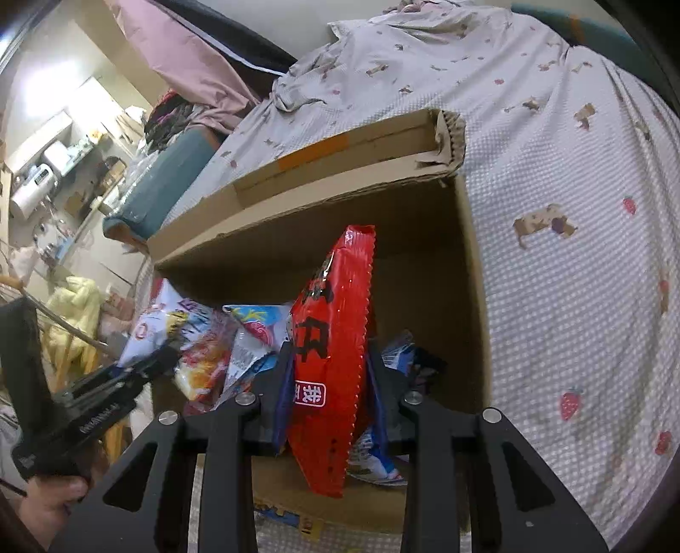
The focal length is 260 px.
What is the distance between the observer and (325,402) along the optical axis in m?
0.09

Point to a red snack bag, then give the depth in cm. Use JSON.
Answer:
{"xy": [332, 340], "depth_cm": 9.6}

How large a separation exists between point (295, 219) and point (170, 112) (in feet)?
3.13

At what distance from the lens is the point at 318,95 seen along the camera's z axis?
0.66 m

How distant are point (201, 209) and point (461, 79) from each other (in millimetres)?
532

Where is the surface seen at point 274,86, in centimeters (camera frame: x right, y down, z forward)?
(-23.4, -83.3, 86.6)

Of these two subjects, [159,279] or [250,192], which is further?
[250,192]

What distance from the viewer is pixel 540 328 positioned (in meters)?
0.16

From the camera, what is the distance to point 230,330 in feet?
0.72

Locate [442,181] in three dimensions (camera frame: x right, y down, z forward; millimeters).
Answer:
(53, -47, 108)

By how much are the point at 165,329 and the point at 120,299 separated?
2291mm

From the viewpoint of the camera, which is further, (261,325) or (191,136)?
(191,136)

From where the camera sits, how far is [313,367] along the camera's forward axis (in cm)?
9.7

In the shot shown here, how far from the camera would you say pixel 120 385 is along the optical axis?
0.386ft

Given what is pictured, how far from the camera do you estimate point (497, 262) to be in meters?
0.21

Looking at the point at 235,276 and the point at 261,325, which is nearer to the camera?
the point at 261,325

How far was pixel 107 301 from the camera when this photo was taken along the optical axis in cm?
162.2

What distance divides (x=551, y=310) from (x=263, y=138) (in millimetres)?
767
